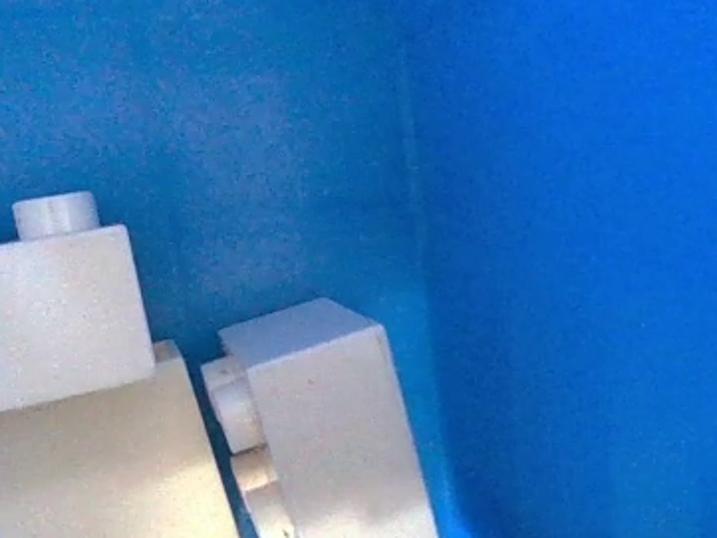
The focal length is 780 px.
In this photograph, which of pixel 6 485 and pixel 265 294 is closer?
pixel 6 485

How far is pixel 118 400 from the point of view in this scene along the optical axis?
108 mm

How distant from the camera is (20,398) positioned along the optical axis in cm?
9.0

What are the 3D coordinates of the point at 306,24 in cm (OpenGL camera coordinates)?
(-0.8, 3.9, -12.9)

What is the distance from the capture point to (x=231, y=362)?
0.353ft

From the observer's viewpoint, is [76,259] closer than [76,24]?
Yes

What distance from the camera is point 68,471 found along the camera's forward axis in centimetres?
10.7

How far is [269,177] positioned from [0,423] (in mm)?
55

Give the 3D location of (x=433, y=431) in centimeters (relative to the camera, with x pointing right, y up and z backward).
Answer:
(1.4, -2.9, -13.8)

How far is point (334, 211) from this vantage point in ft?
0.429

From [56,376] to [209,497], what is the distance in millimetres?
33

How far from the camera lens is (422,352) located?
0.446ft

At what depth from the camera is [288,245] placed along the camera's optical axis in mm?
129

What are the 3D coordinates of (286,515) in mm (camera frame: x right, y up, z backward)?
(-10, -33, -103)

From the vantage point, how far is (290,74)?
5.09 inches

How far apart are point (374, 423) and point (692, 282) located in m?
0.046

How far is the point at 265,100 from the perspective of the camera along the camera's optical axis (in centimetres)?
12.8

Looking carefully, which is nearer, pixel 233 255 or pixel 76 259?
pixel 76 259

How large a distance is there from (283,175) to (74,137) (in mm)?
32

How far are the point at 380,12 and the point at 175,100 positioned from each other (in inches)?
1.43
